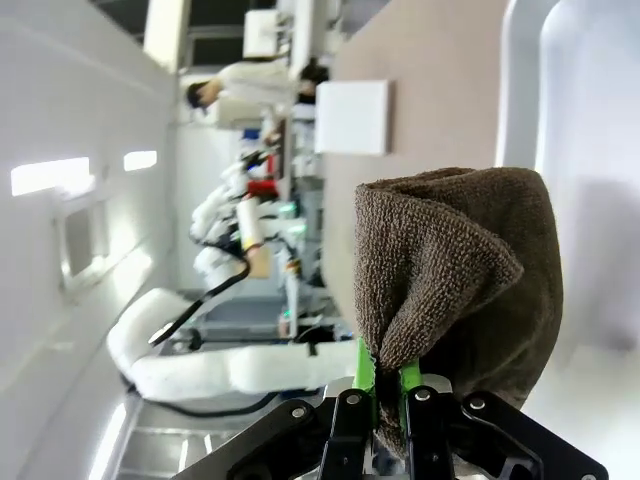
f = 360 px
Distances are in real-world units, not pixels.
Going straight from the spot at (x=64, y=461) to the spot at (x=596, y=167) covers 321.8 centimeters.
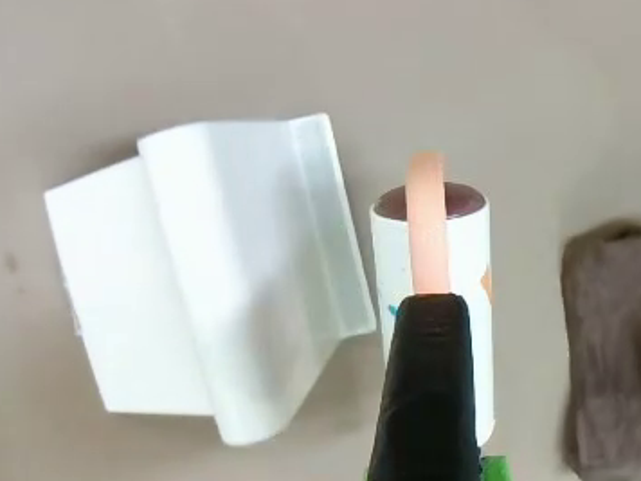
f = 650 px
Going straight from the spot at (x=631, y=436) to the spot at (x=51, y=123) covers 36.6 centimeters.
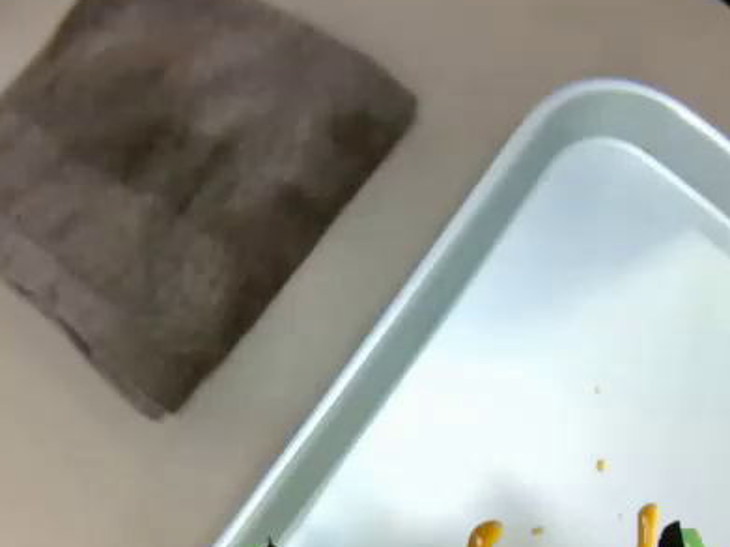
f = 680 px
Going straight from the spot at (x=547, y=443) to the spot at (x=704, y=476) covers 6.9 centimeters.
